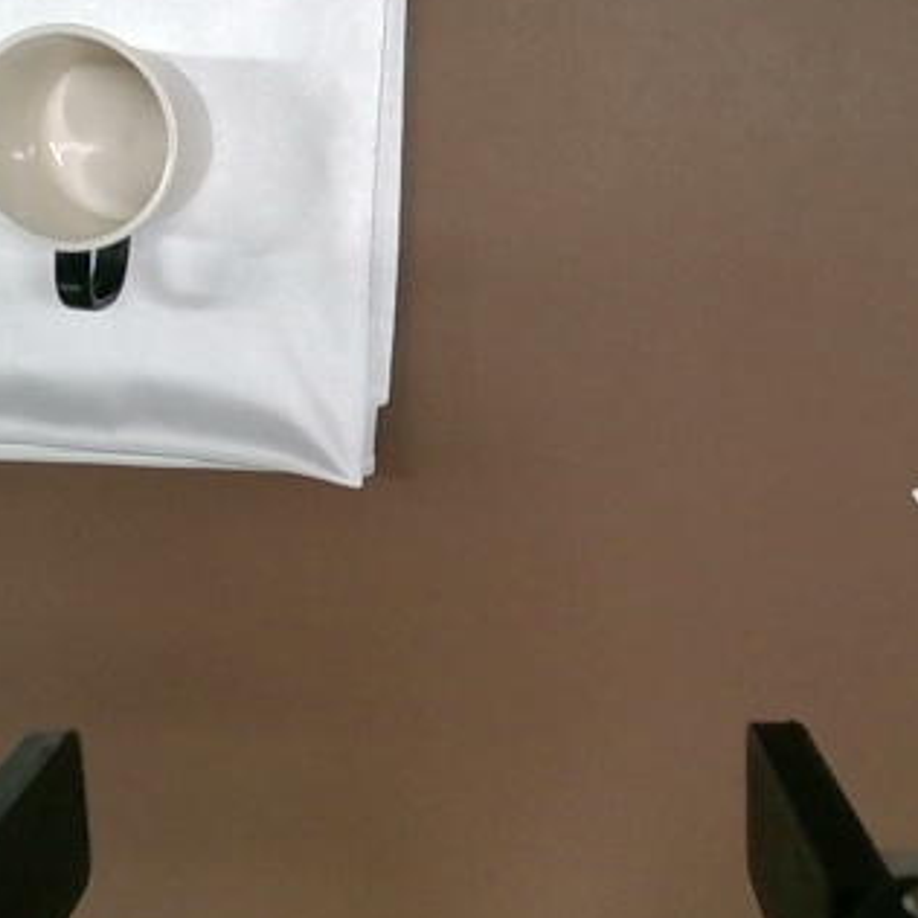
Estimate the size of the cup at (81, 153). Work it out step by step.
True size ≈ 10.3 cm
Opposite edges: (0, 213), (185, 77)
Apparent size = √((185 − 0)² + (213 − 77)²) = 230 px
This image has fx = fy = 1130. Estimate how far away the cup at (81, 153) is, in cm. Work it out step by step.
Depth = focal length × true size / apparent size = 1130 × 10.3 / 230 = 50.6 cm
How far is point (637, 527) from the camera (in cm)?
59.0
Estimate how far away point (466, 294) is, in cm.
57.0
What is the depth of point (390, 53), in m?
0.55
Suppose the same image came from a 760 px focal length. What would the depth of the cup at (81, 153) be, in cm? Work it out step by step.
Depth = focal length × true size / apparent size = 760 × 10.3 / 230 = 34.0 cm
